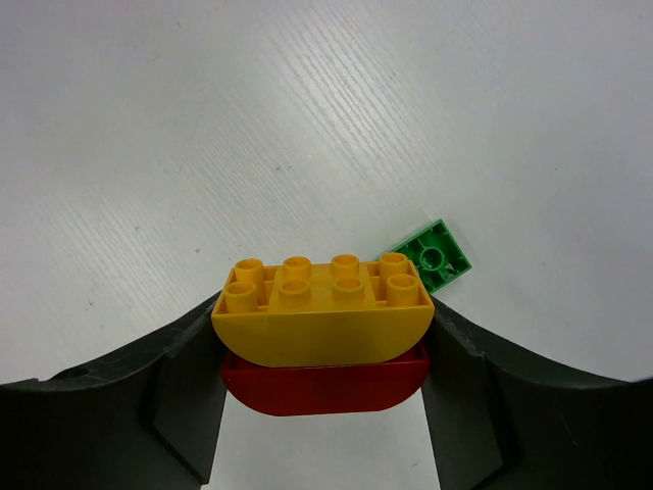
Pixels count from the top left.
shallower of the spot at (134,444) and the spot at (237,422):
spot at (134,444)
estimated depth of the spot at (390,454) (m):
0.242
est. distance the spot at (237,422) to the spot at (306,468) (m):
0.051
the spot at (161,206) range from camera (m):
0.242
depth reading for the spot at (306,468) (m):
0.243
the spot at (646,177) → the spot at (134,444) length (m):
0.291
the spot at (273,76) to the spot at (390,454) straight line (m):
0.239
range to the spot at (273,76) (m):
0.240
